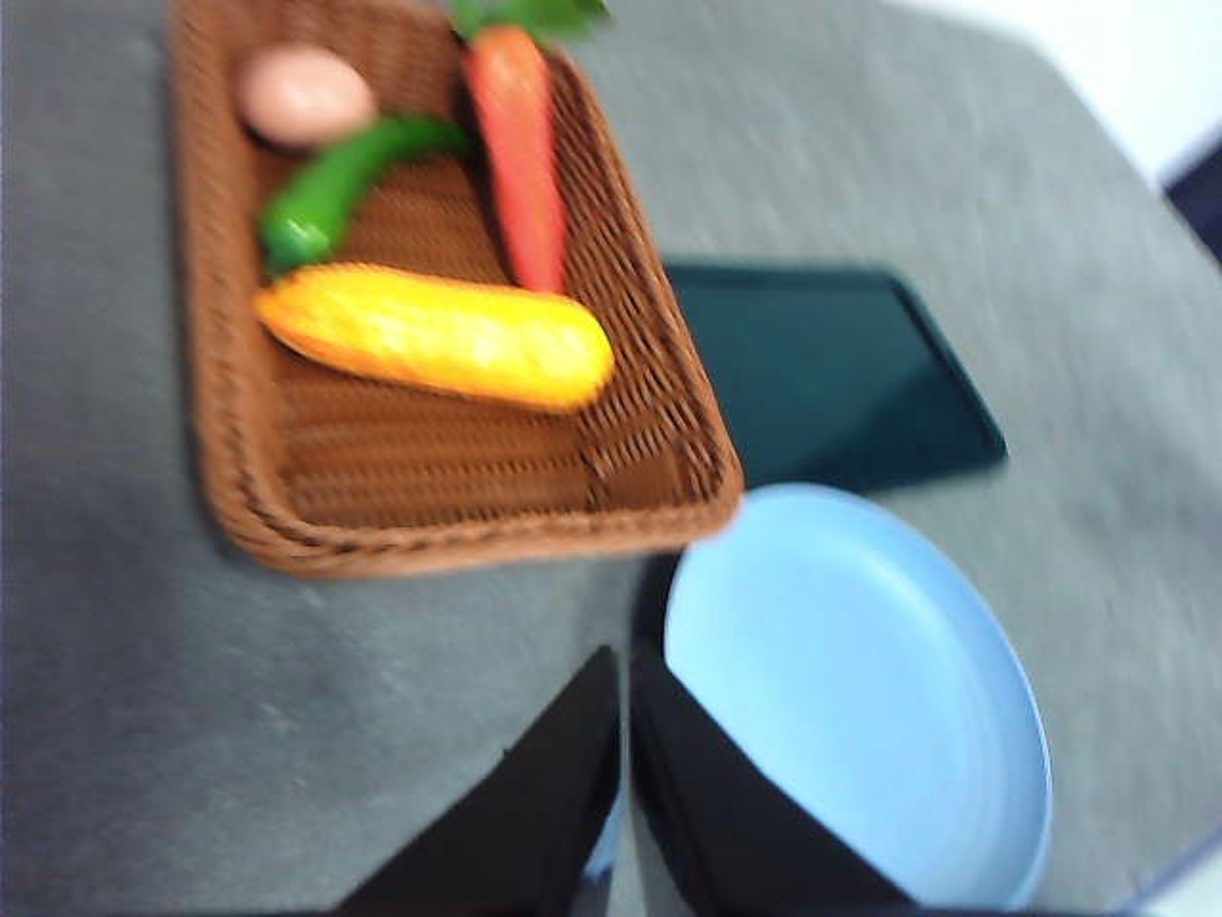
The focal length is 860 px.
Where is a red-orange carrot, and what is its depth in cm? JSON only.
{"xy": [516, 144], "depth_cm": 41.3}
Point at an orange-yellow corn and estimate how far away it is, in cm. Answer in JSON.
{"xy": [440, 333], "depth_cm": 33.4}
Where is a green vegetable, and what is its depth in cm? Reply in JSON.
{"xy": [335, 182], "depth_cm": 36.9}
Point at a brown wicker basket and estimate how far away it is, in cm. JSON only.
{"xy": [459, 543], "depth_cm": 27.9}
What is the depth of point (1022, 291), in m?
0.69
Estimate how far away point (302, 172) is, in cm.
36.7
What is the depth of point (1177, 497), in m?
0.63
